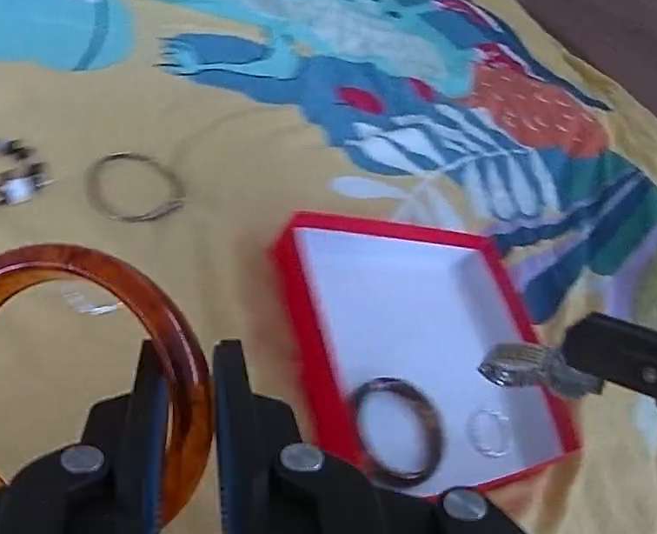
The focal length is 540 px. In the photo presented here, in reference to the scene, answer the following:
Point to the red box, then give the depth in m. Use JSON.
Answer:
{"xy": [418, 239], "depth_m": 0.438}

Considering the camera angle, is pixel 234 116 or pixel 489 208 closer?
pixel 234 116

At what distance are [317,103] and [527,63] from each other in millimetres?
532

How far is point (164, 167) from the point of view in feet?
1.294

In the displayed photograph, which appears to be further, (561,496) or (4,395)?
(561,496)

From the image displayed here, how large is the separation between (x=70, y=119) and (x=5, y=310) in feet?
0.611

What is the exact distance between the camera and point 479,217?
559 mm

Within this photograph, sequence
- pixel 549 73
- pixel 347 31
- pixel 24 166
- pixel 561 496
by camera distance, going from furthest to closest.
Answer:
pixel 549 73 → pixel 347 31 → pixel 561 496 → pixel 24 166

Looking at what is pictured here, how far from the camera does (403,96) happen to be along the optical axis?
0.654 m

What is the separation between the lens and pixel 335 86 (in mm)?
606

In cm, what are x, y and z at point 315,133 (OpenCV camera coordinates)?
(-1.0, -12.9, 51.1)

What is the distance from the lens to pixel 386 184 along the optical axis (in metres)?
0.512

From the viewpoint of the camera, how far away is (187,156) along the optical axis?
413 millimetres

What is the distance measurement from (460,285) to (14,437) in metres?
0.372

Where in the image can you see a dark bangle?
(398, 435)

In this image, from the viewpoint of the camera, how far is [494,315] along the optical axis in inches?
17.70

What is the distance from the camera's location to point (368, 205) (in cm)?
47.6

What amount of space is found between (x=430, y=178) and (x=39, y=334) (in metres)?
0.421

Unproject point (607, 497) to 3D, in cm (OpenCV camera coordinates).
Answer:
(25.6, 20.0, 39.2)
